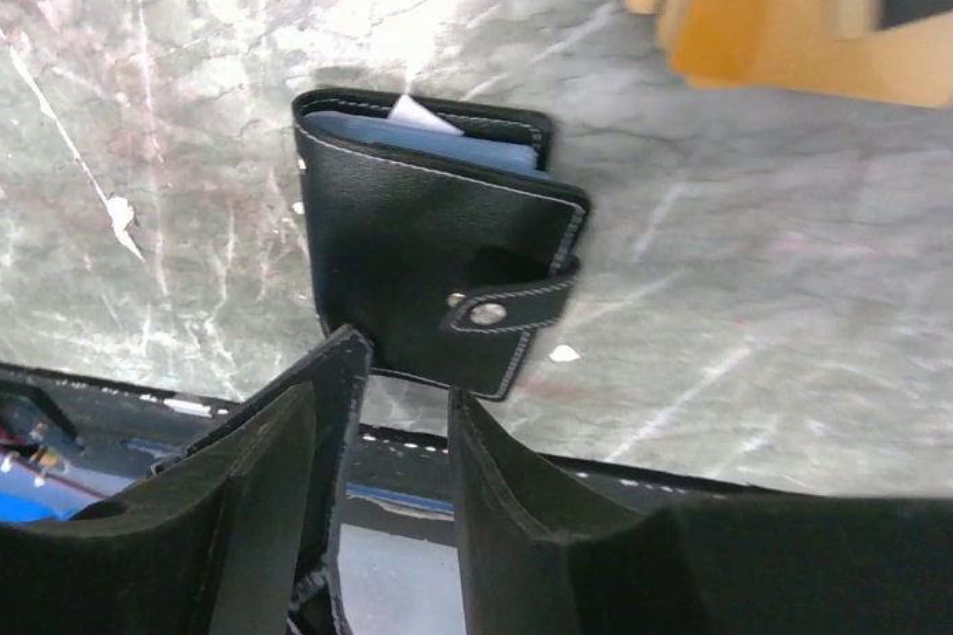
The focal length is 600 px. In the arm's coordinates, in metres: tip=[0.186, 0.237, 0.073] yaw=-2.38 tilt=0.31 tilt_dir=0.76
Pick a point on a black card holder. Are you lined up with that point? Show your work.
Black card holder: pixel (443, 235)
Spot straight below the gripper: (432, 263)
Error right in the image ~ 0.003 m
Error up in the image ~ 0.012 m
Image right, in the arm's axes = (cos(yaw), sin(yaw)) = (cos(-2.38), sin(-2.38)) = (-0.724, -0.690)
Image up, in the arm's axes = (-sin(yaw), cos(yaw)) = (0.690, -0.724)
Move = error right * image right + error up * image up = 0.003 * (-0.724, -0.690) + 0.012 * (0.690, -0.724) = (0.006, -0.011) m
Target = tip + move = (0.186, 0.237) + (0.006, -0.011) = (0.192, 0.226) m
Length of the move = sqrt(0.006**2 + (-0.011)**2) = 0.013 m
Lined up (within 0.02 m)? 0.013 < 0.02, so yes
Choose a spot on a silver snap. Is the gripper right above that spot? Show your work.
Silver snap: pixel (488, 313)
Spot straight below the gripper: (432, 263)
Error right in the image ~ 0.020 m
Error up in the image ~ -0.008 m
Image right, in the arm's axes = (cos(yaw), sin(yaw)) = (cos(-2.38), sin(-2.38)) = (-0.724, -0.690)
Image up, in the arm's axes = (-sin(yaw), cos(yaw)) = (0.690, -0.724)
Move = error right * image right + error up * image up = 0.020 * (-0.724, -0.690) + (-0.008) * (0.690, -0.724) = (-0.020, -0.008) m
Target = tip + move = (0.186, 0.237) + (-0.020, -0.008) = (0.166, 0.229) m
Length of the move = sqrt((-0.020)**2 + (-0.008)**2) = 0.022 m
Lined up (within 0.02 m)? 0.022 >= 0.02, so no
